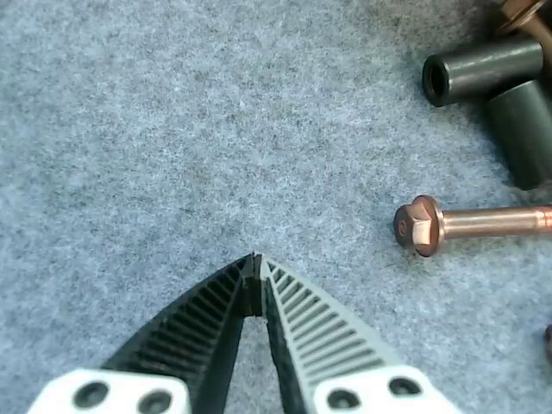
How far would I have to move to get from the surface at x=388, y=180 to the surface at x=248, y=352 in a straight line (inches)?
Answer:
Straight line: 3 in.
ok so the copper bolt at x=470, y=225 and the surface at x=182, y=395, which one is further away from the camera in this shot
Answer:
The copper bolt at x=470, y=225 is further away.
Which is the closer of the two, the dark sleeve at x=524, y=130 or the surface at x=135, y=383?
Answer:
That's the surface at x=135, y=383.
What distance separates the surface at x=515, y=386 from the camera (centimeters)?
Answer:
About 13 cm.
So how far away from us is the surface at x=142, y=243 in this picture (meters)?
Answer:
Maybe 0.13 m.
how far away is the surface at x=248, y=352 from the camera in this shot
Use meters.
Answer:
The surface at x=248, y=352 sits about 0.13 m away.
